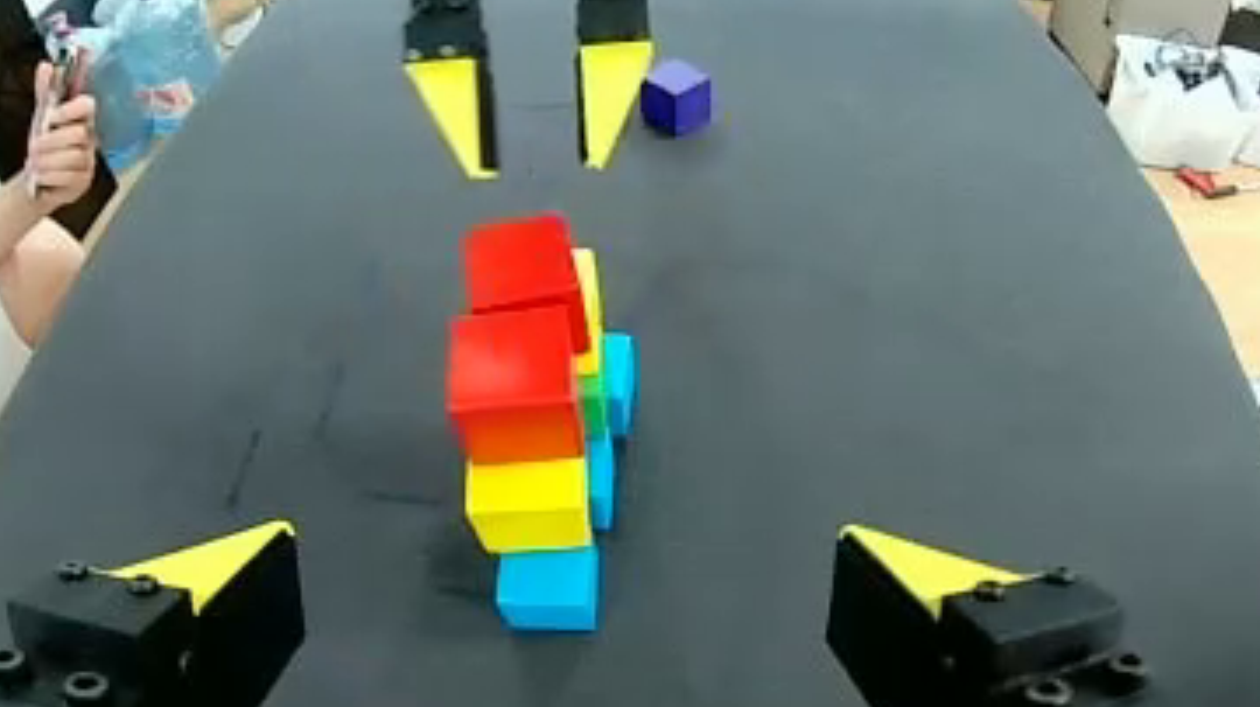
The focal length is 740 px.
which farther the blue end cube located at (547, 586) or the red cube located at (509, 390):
blue end cube
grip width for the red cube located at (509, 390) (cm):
3
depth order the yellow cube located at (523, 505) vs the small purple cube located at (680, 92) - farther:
small purple cube
